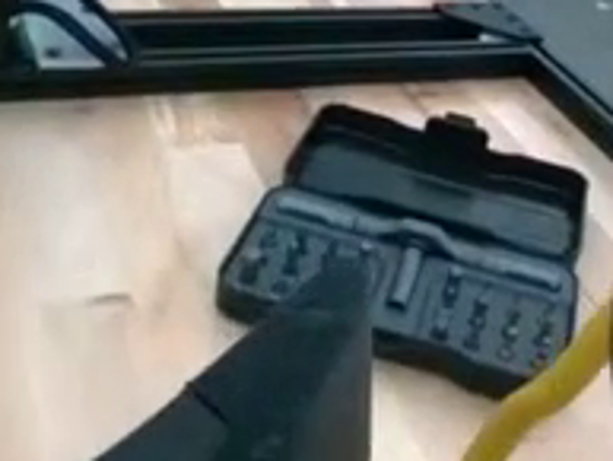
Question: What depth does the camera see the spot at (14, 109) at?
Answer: 57.5 cm.

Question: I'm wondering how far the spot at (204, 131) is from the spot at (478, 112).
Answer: 17.9 cm.

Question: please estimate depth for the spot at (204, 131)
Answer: 58.6 cm.

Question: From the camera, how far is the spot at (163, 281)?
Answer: 47.7 cm.

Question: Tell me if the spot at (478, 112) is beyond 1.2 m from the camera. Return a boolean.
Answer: False

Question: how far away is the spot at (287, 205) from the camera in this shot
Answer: 50.2 cm.

